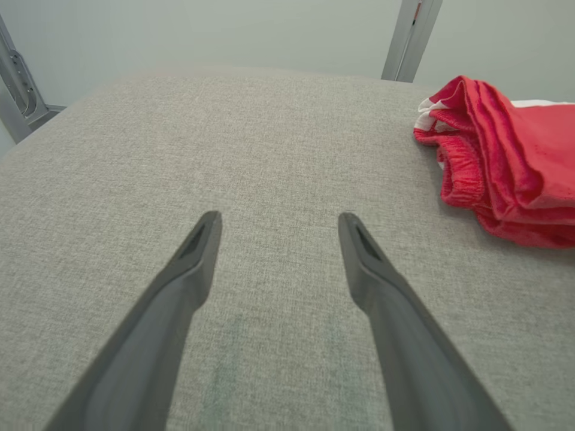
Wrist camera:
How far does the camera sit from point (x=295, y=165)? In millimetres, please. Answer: 222 mm
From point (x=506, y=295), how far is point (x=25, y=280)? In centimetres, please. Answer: 26.3 cm
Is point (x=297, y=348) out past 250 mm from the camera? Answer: no
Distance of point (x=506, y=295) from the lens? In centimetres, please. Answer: 16.3 cm
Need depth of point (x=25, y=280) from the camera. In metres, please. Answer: 0.149 m
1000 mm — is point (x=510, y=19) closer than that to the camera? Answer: yes
